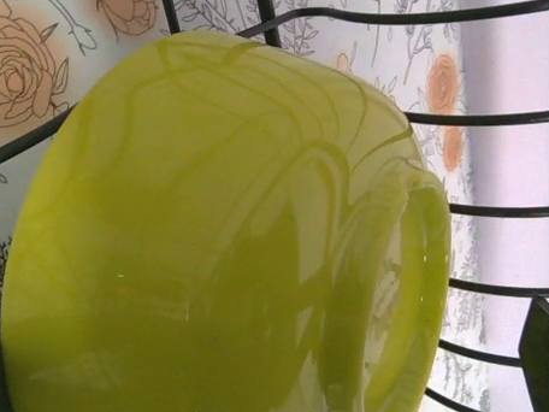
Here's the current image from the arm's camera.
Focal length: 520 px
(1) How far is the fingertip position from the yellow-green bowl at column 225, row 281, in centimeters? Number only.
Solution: 3
